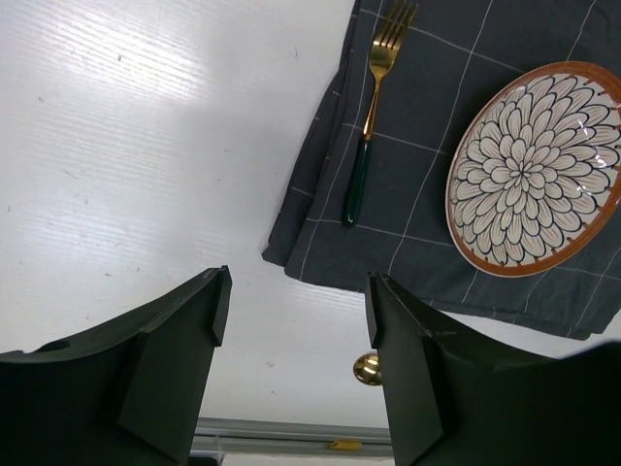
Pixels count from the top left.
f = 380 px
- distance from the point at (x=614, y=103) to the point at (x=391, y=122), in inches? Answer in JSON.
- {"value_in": 8.4}
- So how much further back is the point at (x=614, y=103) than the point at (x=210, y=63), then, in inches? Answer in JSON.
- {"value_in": 2.3}
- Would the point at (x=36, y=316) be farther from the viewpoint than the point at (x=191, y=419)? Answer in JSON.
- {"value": true}
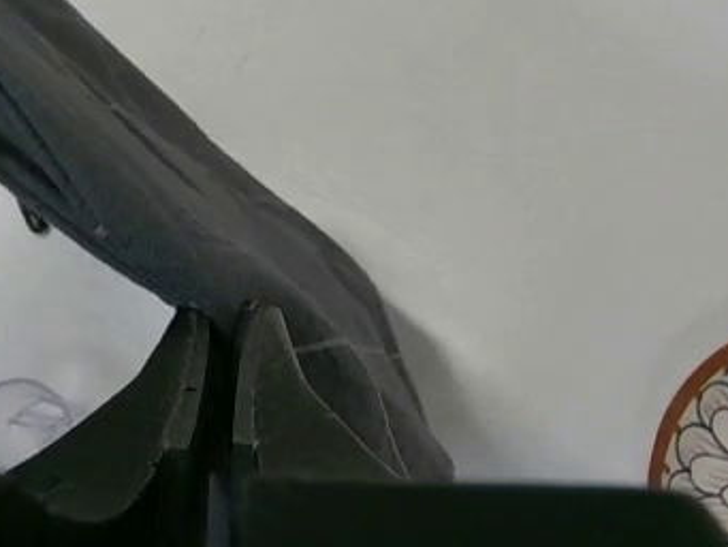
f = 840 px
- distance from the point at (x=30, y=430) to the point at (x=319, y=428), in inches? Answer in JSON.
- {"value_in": 21.3}
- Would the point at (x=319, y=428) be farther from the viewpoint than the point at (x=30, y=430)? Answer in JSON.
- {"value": false}
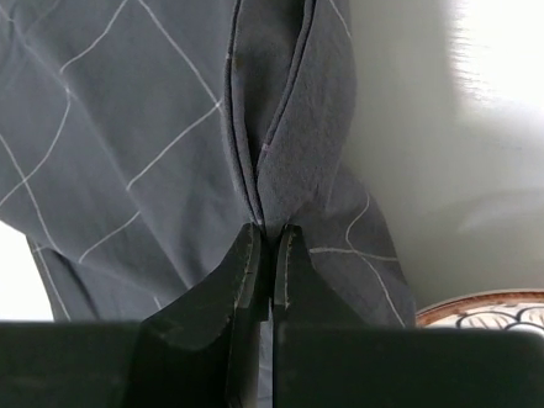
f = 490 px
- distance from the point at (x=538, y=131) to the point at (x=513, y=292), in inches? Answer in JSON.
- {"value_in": 2.6}
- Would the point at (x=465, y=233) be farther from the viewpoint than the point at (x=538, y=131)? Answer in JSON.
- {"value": true}
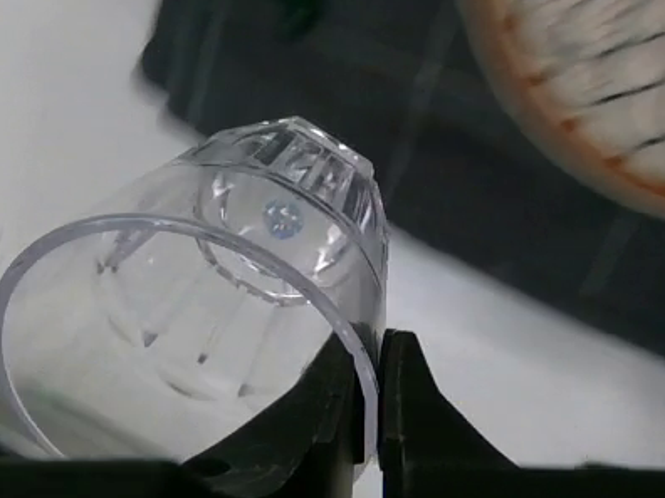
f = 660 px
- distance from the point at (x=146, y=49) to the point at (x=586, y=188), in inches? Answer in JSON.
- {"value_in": 8.3}
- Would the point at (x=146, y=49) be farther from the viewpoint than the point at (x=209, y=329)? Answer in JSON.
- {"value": true}
